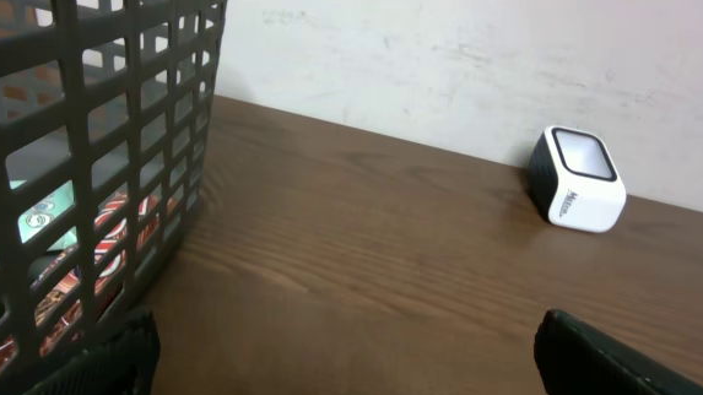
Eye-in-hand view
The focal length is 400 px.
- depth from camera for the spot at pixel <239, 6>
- Roughly 0.546 meters
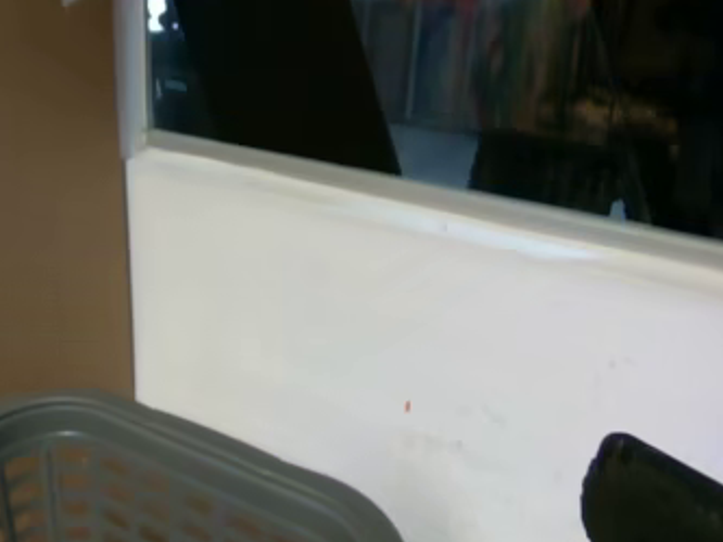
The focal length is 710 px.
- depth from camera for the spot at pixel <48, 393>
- Roughly 0.474 meters
